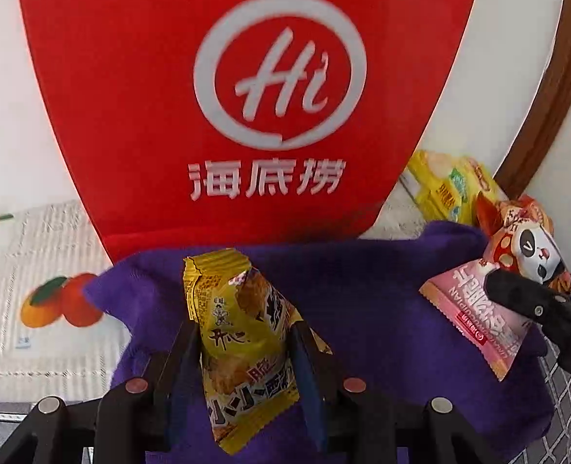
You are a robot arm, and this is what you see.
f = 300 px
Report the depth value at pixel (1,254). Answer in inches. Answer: Depth: 7.4 inches.
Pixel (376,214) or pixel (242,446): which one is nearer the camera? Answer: Pixel (242,446) is nearer the lens.
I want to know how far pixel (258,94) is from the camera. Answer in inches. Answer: Roughly 5.1 inches.
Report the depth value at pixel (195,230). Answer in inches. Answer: Its depth is about 7.6 inches.
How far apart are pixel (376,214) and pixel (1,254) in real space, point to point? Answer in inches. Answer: Roughly 14.0 inches.
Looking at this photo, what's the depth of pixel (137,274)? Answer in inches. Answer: Maybe 6.6 inches.
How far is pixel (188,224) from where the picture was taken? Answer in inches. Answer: Maybe 7.4 inches.
